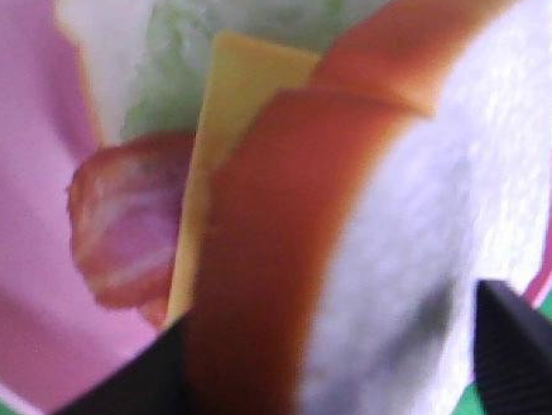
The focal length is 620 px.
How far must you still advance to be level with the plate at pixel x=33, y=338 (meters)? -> 0.041 m forward.
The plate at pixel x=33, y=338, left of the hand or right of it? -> Looks like left.
